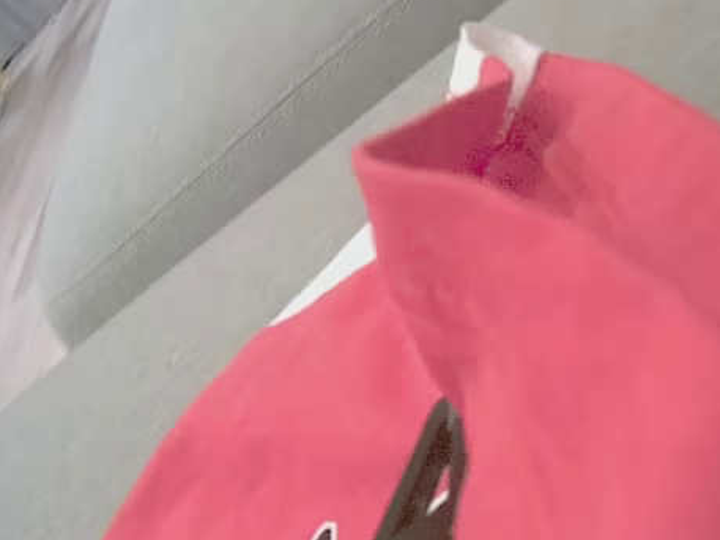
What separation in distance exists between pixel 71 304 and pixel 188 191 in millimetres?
131

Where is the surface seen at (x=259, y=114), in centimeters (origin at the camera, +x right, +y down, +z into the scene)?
(-5.4, -8.6, 46.2)

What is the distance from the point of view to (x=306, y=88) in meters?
0.45

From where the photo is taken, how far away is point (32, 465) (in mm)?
312

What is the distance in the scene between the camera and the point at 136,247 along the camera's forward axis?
51.7 cm

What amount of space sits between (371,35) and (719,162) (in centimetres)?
33.3

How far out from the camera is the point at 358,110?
439mm

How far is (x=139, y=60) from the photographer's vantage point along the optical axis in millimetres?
581

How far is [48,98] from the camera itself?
286.7 cm

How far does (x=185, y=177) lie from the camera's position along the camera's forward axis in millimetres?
493

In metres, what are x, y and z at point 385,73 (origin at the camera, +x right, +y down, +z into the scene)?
(0.015, -0.103, 0.427)

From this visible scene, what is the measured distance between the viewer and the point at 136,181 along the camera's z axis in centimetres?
52.0

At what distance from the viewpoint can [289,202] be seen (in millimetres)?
285

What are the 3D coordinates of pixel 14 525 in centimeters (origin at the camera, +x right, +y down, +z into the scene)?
(-12.0, 9.0, 28.5)
